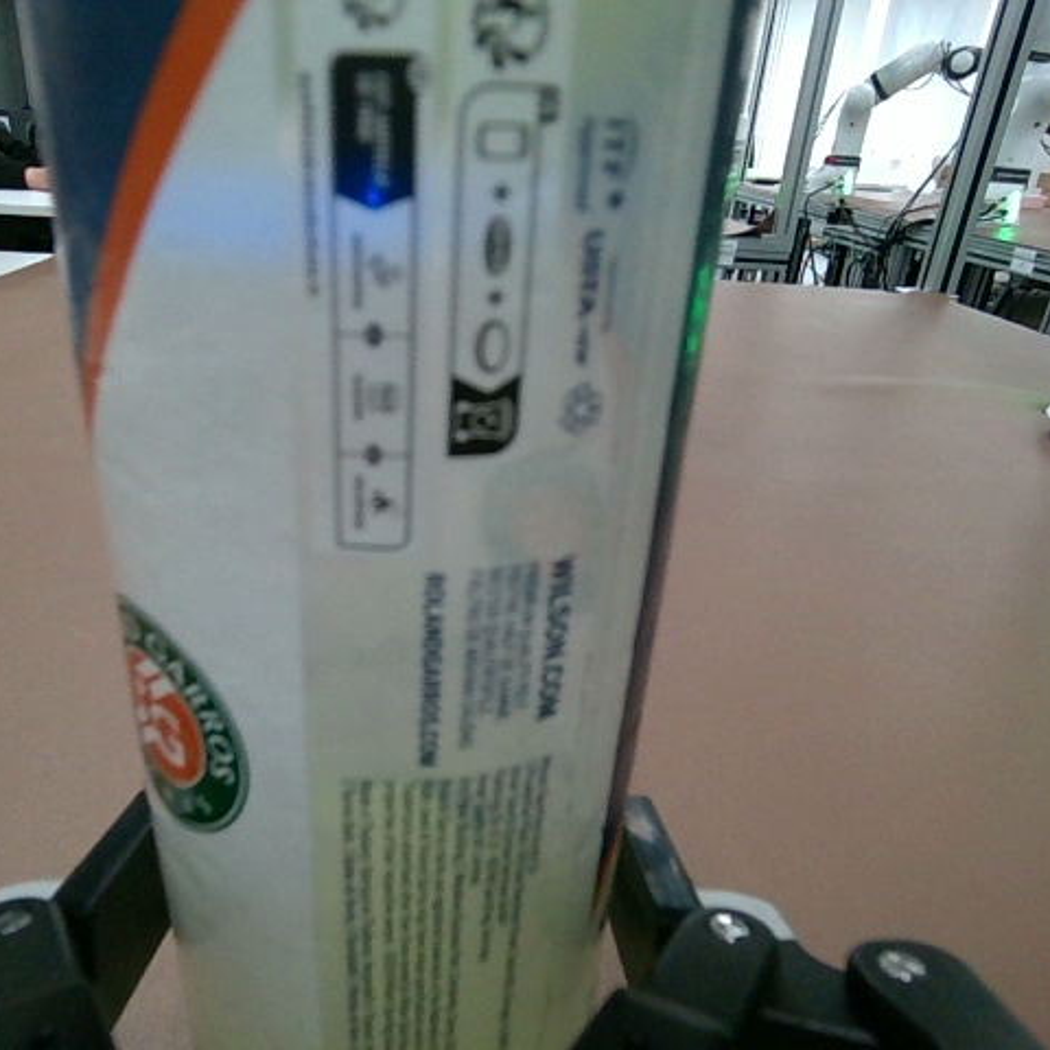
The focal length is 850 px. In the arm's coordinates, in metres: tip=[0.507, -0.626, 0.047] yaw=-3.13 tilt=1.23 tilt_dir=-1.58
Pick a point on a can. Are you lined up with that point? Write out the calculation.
Can: pixel (386, 246)
Spot straight below the gripper: (393, 1030)
Offset right in the image ≈ 0.001 m
Offset up in the image ≈ -0.054 m (as if seen from straight overhead; perspective puts the point's pixel above the landing spot)
Image right, in the arm's axes = (cos(yaw), sin(yaw)) = (cos(-3.13), sin(-3.13)) = (-1.000, -0.012)
Image up, in the arm's axes = (-sin(yaw), cos(yaw)) = (0.012, -1.000)
Move = offset right × image right + offset up × image up = 0.001 × (-1.000, -0.012) + (-0.054) × (0.012, -1.000) = (-0.002, 0.054) m
Target = tip + move = (0.507, -0.626) + (-0.002, 0.054) = (0.505, -0.572) m
Distance to move = √((-0.002)² + 0.054²) = 0.054 m
Lined up (within 0.02 m)? 0.054 ≥ 0.02, so no
